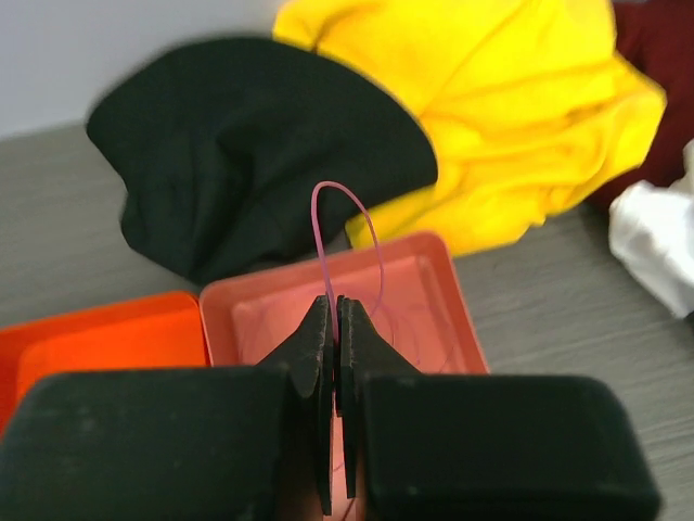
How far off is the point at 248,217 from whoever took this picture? 32 cm
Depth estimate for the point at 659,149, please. 33 cm
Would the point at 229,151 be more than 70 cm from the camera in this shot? no
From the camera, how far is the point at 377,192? 34 cm
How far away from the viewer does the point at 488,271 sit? 36 cm
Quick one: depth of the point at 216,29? 37 cm
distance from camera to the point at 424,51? 33 cm
